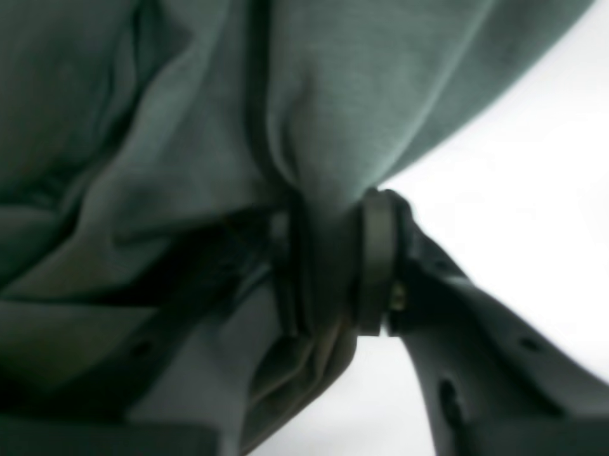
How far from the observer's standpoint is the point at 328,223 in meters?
0.100

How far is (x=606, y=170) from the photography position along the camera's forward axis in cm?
14.0

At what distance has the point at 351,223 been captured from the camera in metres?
0.099

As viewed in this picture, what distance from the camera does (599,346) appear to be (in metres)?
0.150
